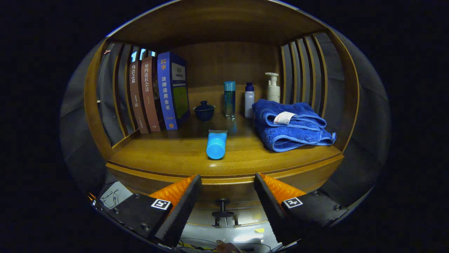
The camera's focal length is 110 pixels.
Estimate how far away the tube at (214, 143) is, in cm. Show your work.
True size ~ 2.8 cm
Edges: (207, 143), (225, 145)
Apparent size = sqrt((225 - 207)**2 + (145 - 143)**2) = 18 px
Depth = focal length * true size / apparent size = 110 * 2.8 / 18 = 17.1 cm
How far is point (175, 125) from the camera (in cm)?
30.4
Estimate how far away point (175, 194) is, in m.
0.086
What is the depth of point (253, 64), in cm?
38.5
